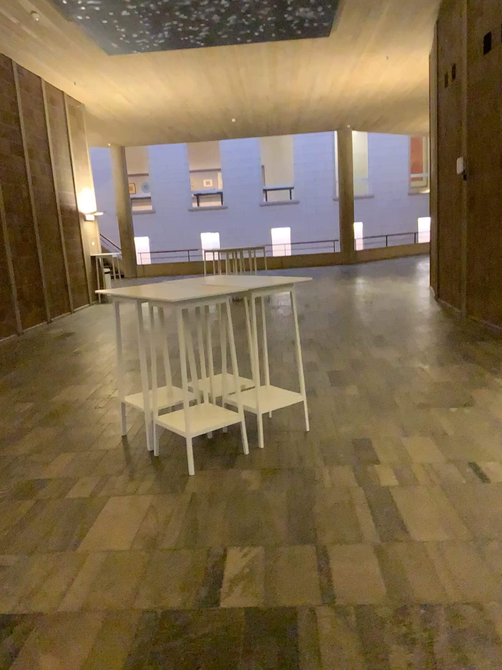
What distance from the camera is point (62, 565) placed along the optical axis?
8.82ft

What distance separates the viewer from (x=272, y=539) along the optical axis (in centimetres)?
278

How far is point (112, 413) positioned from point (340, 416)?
6.53 ft

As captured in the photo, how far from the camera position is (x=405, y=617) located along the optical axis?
2170 mm

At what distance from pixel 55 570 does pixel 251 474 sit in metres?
1.32

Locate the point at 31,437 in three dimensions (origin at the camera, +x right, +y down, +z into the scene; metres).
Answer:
(-1.76, 0.88, 4.46)

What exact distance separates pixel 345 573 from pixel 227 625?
23.0 inches

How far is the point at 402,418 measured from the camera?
4.26 metres

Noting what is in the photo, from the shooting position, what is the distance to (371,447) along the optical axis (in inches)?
150

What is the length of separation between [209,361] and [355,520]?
1750mm

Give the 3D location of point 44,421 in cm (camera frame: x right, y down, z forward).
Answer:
(-178, 81, 480)

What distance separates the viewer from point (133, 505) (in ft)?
10.6

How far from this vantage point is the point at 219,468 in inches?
144

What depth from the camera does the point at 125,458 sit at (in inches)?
155

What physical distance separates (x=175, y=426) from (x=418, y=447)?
1.63 metres

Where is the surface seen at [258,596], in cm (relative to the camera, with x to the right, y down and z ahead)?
(4, 115, 237)

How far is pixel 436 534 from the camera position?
2.73m

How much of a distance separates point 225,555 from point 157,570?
33 centimetres
